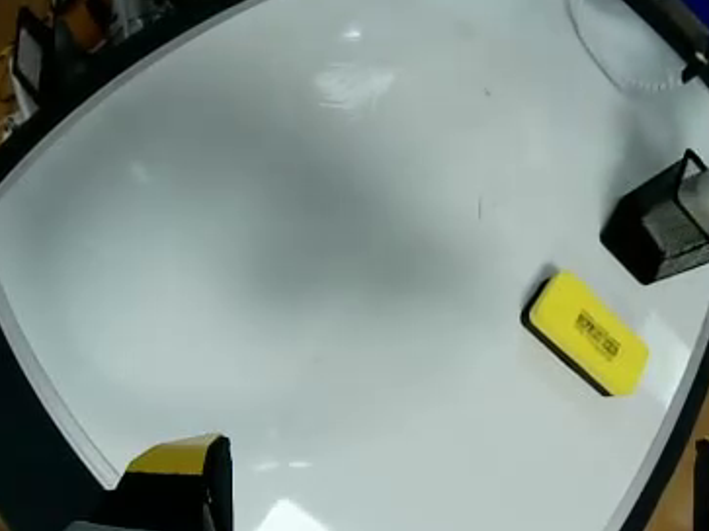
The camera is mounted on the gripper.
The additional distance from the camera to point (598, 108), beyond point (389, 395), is 11.1 cm.
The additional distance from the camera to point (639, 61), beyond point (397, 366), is 15.5 cm.
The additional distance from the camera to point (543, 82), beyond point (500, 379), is 9.7 cm.
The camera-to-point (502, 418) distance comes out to 26.4 cm.
